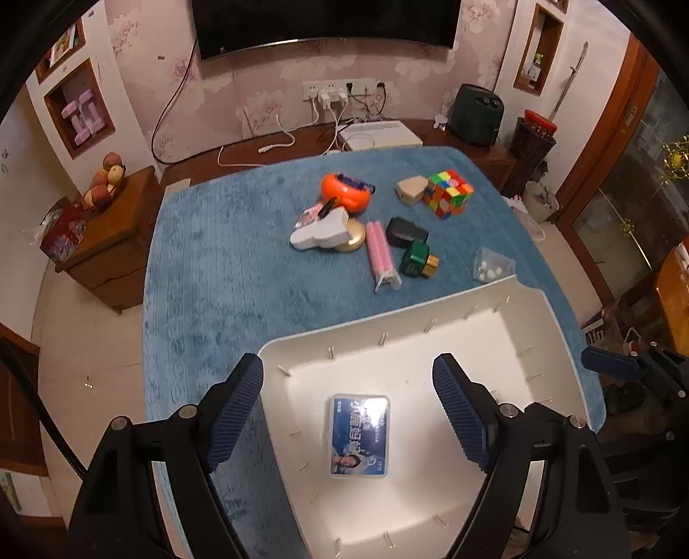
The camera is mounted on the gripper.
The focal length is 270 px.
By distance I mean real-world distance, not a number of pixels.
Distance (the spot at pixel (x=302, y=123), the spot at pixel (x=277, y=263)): 1012 millimetres
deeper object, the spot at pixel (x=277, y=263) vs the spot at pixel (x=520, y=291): The spot at pixel (x=277, y=263)
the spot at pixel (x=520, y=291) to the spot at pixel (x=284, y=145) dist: 1043 millimetres
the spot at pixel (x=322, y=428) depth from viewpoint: 254 millimetres
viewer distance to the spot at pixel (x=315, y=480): 225 millimetres
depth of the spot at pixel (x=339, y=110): 1024 millimetres
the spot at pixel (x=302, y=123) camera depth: 1045 millimetres
